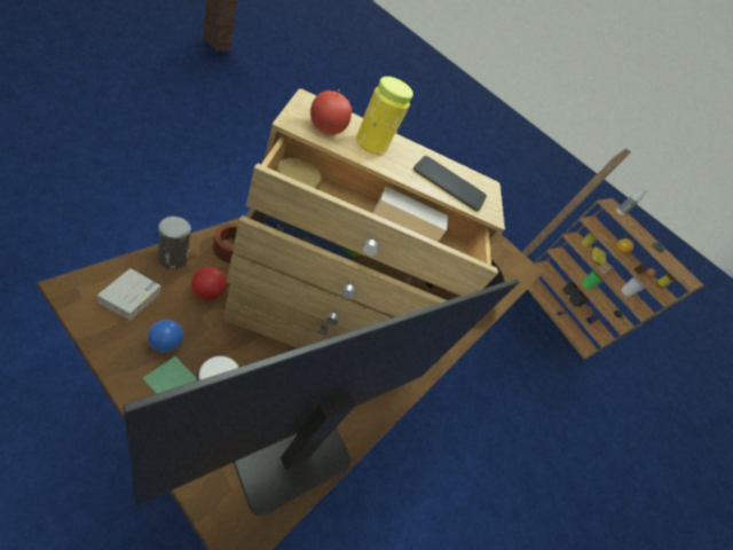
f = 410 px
[request] what depth is the can near (173, 242) at
[reply] 0.92 m.
[request] What's the range from the camera to the phone near (450, 182)?
[reply] 0.78 m.
[request] Need depth of the jar near (384, 115) from the camera.
[reply] 0.70 m.
